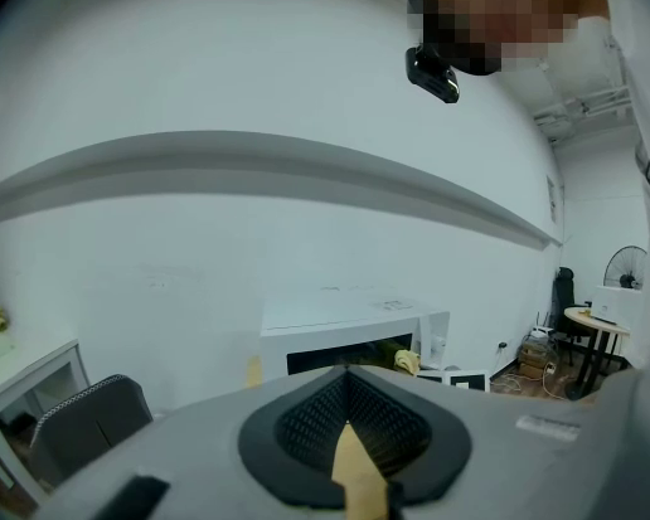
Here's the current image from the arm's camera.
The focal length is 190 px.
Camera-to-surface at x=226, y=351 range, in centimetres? 64.1 cm
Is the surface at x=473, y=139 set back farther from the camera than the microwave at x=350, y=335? Yes
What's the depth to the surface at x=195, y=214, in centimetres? 61.6 cm
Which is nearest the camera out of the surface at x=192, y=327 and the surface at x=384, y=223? The surface at x=192, y=327
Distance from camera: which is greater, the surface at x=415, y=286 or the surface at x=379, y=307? The surface at x=415, y=286
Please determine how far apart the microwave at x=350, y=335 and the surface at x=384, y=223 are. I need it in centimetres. 62.2 cm
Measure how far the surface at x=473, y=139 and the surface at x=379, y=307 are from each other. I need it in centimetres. 110.6 cm
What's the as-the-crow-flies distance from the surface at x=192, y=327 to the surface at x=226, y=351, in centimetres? 15.6 cm
